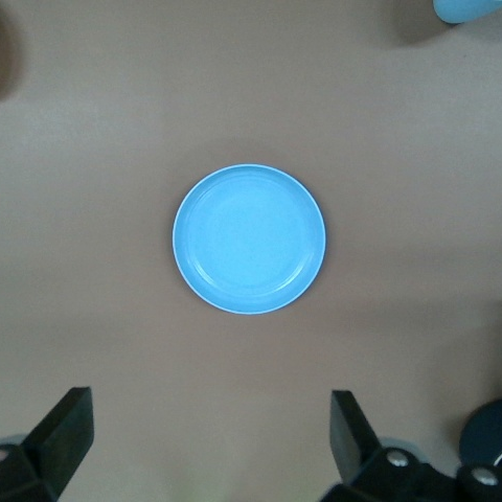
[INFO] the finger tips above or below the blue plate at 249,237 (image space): Below
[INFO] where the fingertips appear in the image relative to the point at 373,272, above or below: Below
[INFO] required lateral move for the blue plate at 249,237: Right
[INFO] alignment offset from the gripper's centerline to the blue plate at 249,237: 2 cm to the right, 4 cm up
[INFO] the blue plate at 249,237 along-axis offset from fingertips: 38 cm
